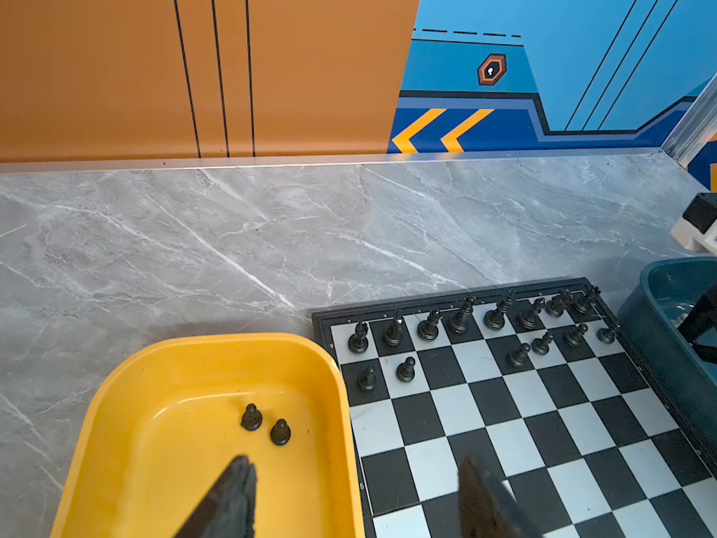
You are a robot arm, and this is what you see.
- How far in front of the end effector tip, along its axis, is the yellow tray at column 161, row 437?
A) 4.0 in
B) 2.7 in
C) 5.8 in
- C
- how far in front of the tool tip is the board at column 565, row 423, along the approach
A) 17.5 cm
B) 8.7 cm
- A
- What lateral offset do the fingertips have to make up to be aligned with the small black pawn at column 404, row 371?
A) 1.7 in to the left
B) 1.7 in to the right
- B
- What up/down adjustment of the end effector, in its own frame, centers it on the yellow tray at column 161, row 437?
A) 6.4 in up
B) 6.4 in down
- B
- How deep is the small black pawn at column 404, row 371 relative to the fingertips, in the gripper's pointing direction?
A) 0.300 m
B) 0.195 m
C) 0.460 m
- B
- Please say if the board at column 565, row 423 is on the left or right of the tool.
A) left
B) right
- B
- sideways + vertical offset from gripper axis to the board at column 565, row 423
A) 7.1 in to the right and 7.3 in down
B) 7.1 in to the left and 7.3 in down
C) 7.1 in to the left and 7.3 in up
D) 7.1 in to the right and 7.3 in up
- A
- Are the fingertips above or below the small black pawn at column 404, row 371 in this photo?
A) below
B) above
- A
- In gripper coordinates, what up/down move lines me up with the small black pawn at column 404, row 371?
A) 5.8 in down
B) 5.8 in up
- A
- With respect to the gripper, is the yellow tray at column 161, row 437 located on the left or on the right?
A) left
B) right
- A
